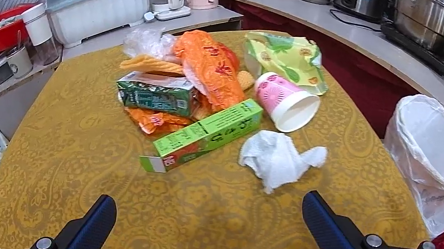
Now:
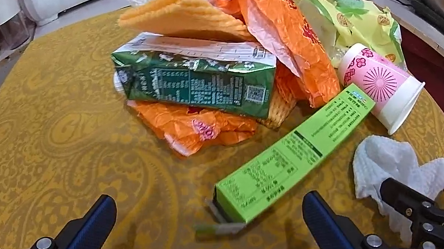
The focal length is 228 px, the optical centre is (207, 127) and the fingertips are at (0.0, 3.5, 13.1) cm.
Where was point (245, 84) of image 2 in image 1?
[176, 99]
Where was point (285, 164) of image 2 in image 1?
[186, 136]
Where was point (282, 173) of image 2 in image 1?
[183, 139]
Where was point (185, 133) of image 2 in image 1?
[147, 122]
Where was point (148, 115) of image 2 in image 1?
[132, 113]
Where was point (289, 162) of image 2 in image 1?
[189, 135]
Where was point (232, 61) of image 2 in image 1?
[171, 87]
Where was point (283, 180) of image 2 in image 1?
[183, 142]
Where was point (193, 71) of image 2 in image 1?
[153, 92]
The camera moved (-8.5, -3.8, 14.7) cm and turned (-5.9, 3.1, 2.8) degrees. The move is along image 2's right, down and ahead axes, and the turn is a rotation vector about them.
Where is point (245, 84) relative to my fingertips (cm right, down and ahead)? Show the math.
Same point in image 1: (176, 99)
Lens distortion: small
Corrected for the turn = (176, 99) rotated by (5.9, -3.1, -2.8) degrees = (161, 76)
Disparity in x = 161 - 245 = -84 px
Pixels from centre = 161 - 207 = -46 px
Depth = (focal length · move right - pixels from centre · move ahead) / disparity = (228 · (-8.5) - (-46) · 14.7) / (-84) = (-1938 - (-676.2)) / (-84) = -1261.8 / (-84) = 15.0 cm
Right of the camera = (x - centre x) · depth / focal length = (245 - 207) · 15.0 / 228 = 2.5 cm
Down from the camera = (y - centre y) · depth / focal length = (84 - 127) · 15.0 / 228 = -2.8 cm
From the fingertips = (right, down, depth) - fingertips = (2.5, -2.8, 15.0) - (0.0, 3.5, 13.1) = (2.5, -6.3, 1.9) cm
Between the fingers? no
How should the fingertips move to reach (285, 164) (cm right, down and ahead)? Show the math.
Same point in image 1: (186, 136)
Lens distortion: small
Corrected for the turn = (186, 136) rotated by (5.9, -3.1, -2.8) degrees = (173, 114)
Disparity in x = 173 - 285 = -112 px
Pixels from centre = 173 - 207 = -34 px
Depth = (focal length · move right - pixels from centre · move ahead) / disparity = (228 · (-8.5) - (-34) · 14.7) / (-112) = (-1938 - (-499.8)) / (-112) = -1438.2 / (-112) = 12.8 cm
Right of the camera ≈ 4.6 cm
Down from the camera ≈ 2.2 cm
From the fingertips = (right, down, depth) - fingertips = (4.6, 2.2, 12.8) - (0.0, 3.5, 13.1) = (4.6, -1.3, -0.3) cm
Between the fingers? maybe
